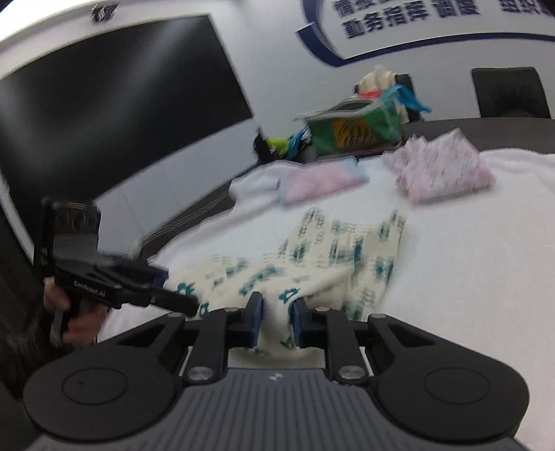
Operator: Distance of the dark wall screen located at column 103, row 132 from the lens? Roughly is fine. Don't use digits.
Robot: one hundred fifty-four centimetres
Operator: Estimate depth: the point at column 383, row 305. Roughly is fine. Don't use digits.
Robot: twenty-three centimetres
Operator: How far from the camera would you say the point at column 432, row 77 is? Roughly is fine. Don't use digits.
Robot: one hundred seventy-one centimetres
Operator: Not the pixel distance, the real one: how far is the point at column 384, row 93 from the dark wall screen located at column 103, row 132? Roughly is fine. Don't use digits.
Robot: one hundred ninety-one centimetres
